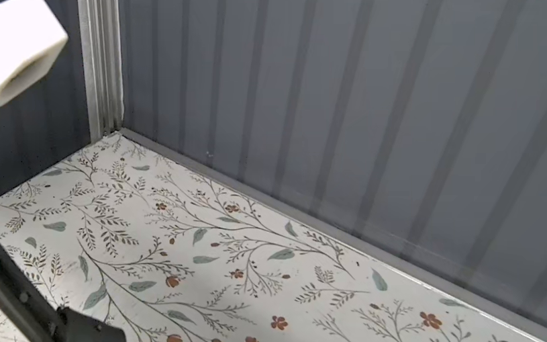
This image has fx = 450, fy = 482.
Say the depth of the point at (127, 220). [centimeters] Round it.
57
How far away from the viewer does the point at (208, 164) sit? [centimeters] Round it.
72
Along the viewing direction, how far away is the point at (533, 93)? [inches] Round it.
19
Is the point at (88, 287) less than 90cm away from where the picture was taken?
yes
